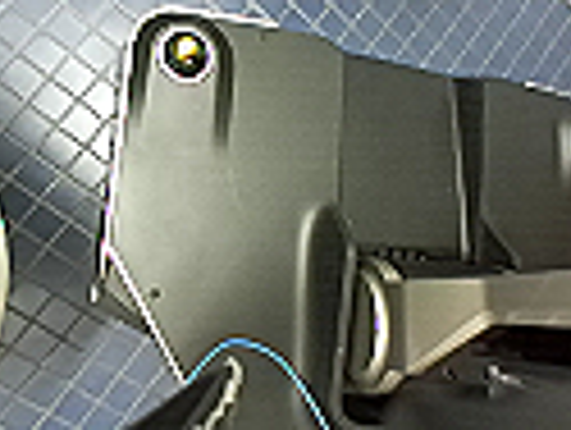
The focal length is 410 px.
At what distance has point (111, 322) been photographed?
0.653m

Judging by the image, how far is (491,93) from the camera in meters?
0.509

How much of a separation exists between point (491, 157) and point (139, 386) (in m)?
0.629

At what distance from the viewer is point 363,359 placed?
1.210 feet

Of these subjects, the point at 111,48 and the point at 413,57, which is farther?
the point at 413,57

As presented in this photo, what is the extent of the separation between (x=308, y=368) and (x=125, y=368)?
15.89 inches

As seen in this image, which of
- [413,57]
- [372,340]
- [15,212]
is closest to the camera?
[372,340]

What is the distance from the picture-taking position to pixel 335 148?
0.441m

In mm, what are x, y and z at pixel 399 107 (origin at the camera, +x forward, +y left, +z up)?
(520, -144, 135)

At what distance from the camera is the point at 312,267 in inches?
16.04

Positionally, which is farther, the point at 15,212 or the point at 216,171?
the point at 15,212

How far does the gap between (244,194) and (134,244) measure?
113 millimetres

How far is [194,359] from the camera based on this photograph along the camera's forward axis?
370 millimetres

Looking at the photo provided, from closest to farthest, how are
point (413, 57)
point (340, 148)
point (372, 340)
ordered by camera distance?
point (372, 340) < point (340, 148) < point (413, 57)

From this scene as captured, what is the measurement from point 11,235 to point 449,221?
0.622 metres

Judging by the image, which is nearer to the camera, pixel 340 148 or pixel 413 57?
pixel 340 148

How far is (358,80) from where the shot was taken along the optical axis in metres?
0.513

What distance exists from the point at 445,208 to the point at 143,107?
1.190 feet

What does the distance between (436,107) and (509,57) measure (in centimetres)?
45.9

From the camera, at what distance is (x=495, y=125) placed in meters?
0.505

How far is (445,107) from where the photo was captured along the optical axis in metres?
0.540

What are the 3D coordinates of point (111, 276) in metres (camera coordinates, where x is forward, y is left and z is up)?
(0.374, 0.160, -0.057)

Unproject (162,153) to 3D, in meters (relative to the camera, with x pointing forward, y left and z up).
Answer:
(0.389, 0.117, 0.058)
